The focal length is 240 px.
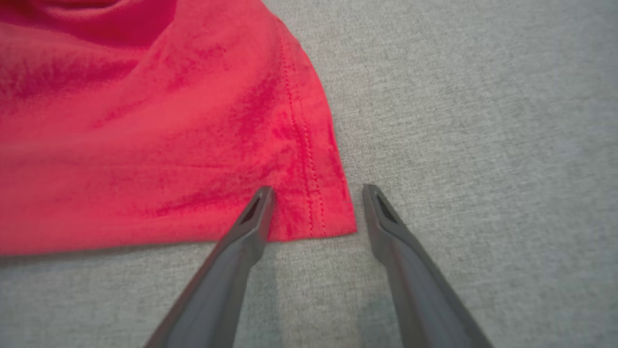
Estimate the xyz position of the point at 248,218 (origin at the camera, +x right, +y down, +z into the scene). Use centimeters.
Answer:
(-2.2, 1.7, 8.7)

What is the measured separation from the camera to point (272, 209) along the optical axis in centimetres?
9.6

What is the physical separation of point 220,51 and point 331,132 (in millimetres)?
74

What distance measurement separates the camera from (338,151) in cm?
10.7

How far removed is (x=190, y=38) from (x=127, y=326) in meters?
0.137

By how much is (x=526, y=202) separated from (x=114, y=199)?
0.577 ft

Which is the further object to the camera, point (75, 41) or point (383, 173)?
point (75, 41)

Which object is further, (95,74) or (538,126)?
(95,74)

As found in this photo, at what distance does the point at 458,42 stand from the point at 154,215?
0.173 metres

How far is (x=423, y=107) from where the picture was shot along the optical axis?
109 mm

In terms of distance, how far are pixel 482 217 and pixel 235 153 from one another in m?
0.105

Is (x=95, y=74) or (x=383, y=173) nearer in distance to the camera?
(x=383, y=173)

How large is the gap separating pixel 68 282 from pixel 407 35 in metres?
0.205

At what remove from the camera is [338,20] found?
14.1cm

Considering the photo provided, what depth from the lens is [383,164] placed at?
101 millimetres

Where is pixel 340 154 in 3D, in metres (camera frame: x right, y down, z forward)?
(0.014, -0.008, 0.106)

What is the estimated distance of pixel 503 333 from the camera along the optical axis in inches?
2.95

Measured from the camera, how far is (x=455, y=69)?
0.115 m

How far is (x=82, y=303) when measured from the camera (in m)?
0.095

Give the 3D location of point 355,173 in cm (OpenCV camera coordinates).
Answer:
(2.0, 0.0, 10.2)

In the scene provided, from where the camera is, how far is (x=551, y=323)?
7.3 cm
